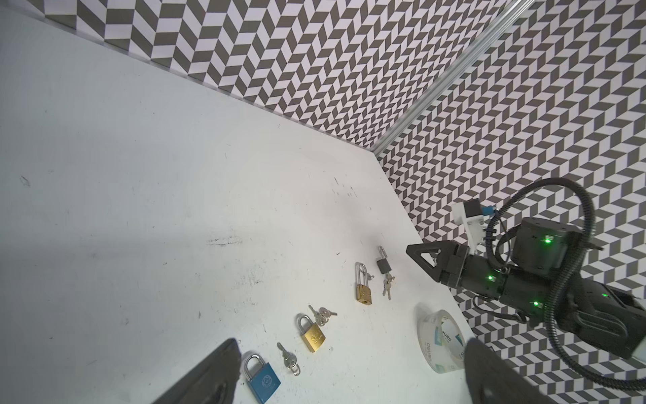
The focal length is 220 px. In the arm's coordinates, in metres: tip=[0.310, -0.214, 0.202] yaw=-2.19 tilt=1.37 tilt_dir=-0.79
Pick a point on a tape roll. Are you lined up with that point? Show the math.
Tape roll: at (441, 344)
Where the gripper would land if lowered vertically: below the image
Gap right in the image: about 0.354 m
Gap up in the image: about 0.134 m
Image right, in the arm's axes = (cos(yaw), sin(yaw)) = (cos(-2.19), sin(-2.19)) = (-0.580, -0.814)
Image up, in the arm's axes = (-sin(yaw), cos(yaw)) = (0.814, -0.580)
Move = gap right * image right + gap up * image up = 0.354 * (-0.580, -0.814) + 0.134 * (0.814, -0.580) = (-0.096, -0.366) m
Target = tip + move = (0.310, -0.214) + (-0.096, -0.366) = (0.214, -0.580) m
Length of the move = sqrt((-0.096)^2 + (-0.366)^2) = 0.378 m
Lined up (within 0.02 m)? 0.378 >= 0.02, so no
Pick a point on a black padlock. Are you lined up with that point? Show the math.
Black padlock: at (384, 266)
Where the gripper would land if lowered vertically: below the image
Gap right in the image: about 0.249 m
Gap up in the image: about 0.264 m
Image right, in the arm's axes = (cos(yaw), sin(yaw)) = (cos(-2.19), sin(-2.19)) = (-0.580, -0.814)
Image up, in the arm's axes = (-sin(yaw), cos(yaw)) = (0.814, -0.580)
Move = gap right * image right + gap up * image up = 0.249 * (-0.580, -0.814) + 0.264 * (0.814, -0.580) = (0.070, -0.356) m
Target = tip + move = (0.310, -0.214) + (0.070, -0.356) = (0.380, -0.570) m
Length of the move = sqrt(0.070^2 + (-0.356)^2) = 0.363 m
Lined up (within 0.02 m)? 0.363 >= 0.02, so no
